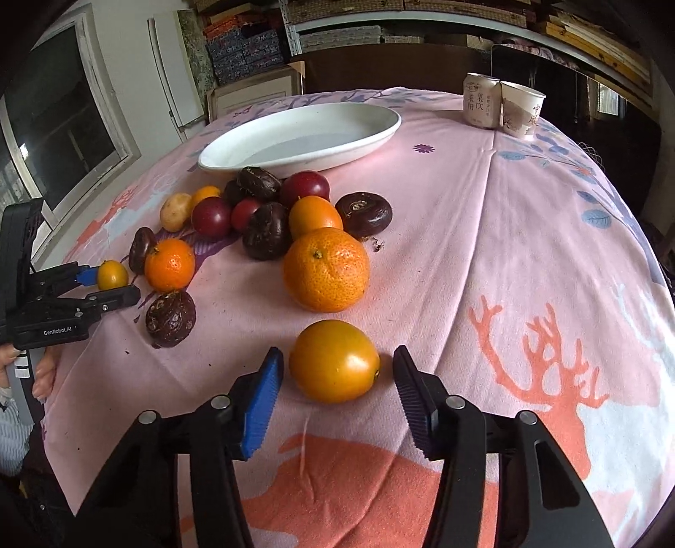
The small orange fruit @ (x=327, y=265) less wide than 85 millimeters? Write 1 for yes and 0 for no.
1
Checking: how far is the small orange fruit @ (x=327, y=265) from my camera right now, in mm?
123 millimeters.
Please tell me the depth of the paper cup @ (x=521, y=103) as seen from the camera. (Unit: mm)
227 millimeters.
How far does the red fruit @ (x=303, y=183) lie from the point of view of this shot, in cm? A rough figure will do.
18 centimeters.
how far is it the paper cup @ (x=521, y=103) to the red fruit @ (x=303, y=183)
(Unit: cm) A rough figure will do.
34 centimeters.
